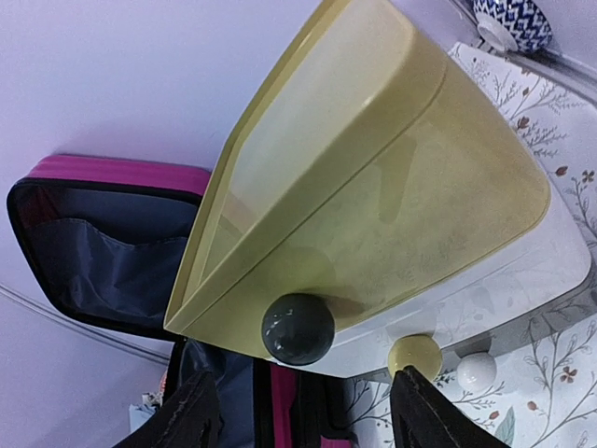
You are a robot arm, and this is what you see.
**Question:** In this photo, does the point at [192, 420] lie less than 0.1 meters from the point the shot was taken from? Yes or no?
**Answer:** yes

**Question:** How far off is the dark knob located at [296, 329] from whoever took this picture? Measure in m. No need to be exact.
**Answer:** It's roughly 0.11 meters from the lens.

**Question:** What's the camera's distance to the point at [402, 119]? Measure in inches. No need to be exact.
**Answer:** The point at [402, 119] sits about 2 inches away.

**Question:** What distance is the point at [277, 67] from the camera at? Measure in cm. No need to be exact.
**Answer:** That's 23 centimeters.

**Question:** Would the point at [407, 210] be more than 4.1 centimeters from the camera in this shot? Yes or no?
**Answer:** yes

